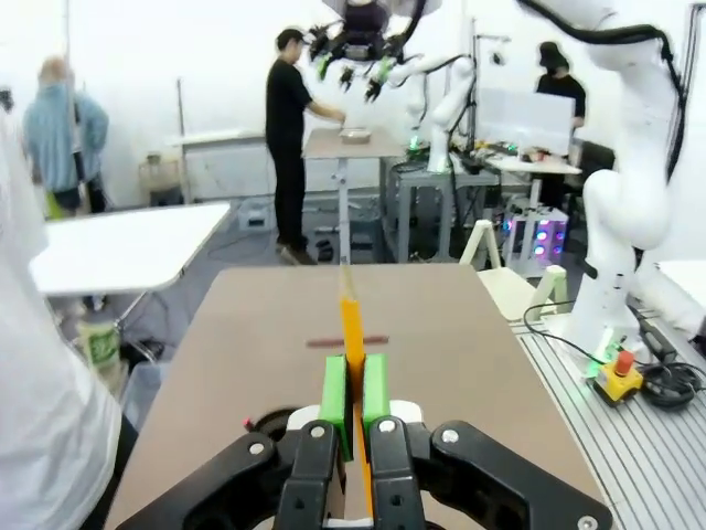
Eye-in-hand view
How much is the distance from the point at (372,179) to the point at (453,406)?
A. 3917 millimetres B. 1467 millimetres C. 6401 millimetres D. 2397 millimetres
A
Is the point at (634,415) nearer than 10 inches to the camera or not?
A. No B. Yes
A
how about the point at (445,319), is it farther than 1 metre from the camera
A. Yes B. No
B
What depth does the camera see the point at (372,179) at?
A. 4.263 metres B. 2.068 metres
A
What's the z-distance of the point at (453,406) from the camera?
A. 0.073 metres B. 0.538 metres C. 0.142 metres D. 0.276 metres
B
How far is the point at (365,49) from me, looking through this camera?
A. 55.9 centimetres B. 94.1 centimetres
A
